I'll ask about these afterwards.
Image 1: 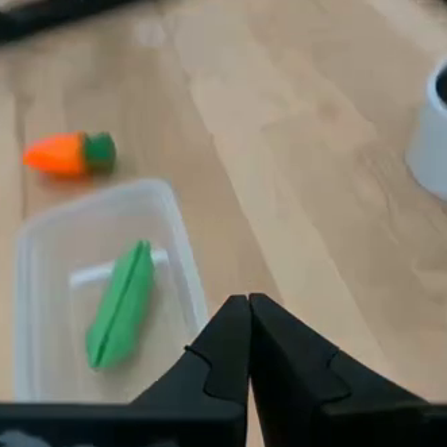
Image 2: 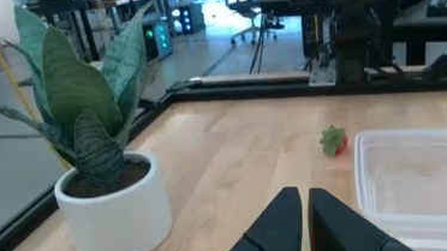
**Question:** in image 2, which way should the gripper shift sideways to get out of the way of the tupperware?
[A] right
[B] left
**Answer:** [B] left

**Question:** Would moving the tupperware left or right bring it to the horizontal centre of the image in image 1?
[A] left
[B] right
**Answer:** [B] right

